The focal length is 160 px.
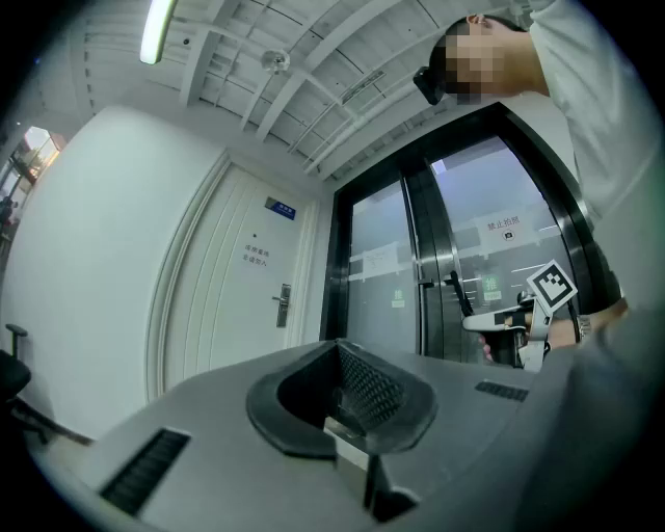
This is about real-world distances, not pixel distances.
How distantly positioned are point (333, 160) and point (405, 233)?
1170 millimetres

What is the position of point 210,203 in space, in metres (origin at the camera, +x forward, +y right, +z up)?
(0.931, -0.900, 0.450)

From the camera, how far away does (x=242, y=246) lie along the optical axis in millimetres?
1064

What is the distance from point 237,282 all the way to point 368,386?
1.16 meters

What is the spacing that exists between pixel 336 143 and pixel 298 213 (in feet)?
2.49

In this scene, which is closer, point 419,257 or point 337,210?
point 419,257

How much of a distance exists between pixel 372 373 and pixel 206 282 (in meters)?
1.17

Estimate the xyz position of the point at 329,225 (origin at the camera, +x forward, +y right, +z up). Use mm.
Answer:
(1666, -41, 418)

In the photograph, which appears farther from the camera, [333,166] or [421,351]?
[333,166]

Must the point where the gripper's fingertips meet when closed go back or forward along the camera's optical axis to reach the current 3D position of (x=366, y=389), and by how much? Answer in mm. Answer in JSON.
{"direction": "back", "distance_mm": 38}

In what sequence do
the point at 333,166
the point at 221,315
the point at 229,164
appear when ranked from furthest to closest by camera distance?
the point at 333,166, the point at 229,164, the point at 221,315

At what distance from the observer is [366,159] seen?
1.58 m

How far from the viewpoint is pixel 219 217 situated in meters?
0.97

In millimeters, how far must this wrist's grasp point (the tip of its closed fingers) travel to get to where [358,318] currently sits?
1201

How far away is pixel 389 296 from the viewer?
1.08m

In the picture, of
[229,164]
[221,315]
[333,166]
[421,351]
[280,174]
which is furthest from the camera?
[333,166]

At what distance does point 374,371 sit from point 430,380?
0.03 metres

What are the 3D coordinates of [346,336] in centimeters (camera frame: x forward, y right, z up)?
(126.7, 11.0, -61.2)

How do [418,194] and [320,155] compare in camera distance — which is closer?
[418,194]

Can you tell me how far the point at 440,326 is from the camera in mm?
747

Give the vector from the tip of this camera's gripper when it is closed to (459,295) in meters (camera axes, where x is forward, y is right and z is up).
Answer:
(0.544, 0.622, -0.102)

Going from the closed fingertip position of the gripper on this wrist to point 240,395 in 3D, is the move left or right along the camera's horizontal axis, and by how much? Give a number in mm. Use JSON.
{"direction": "left", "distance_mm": 44}

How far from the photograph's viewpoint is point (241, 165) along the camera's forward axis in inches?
42.97

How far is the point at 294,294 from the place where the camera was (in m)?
1.25

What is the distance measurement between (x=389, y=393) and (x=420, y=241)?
1.11 m

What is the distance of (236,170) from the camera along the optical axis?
1086mm

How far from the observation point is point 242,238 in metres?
1.07
